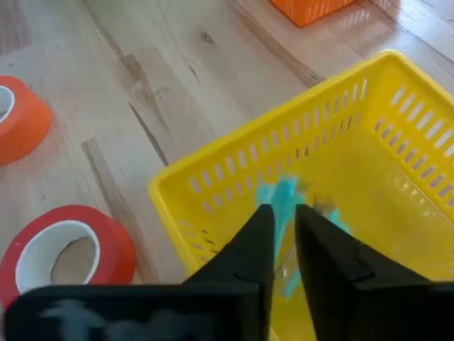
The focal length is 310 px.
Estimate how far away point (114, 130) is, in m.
0.224
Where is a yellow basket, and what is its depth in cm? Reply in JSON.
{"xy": [446, 200], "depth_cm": 18.3}
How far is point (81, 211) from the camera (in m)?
0.172
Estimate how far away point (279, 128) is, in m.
0.165
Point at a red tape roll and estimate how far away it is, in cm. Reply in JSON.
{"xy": [75, 222], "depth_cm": 16.9}
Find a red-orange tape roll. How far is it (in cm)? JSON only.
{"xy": [20, 121], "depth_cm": 20.5}
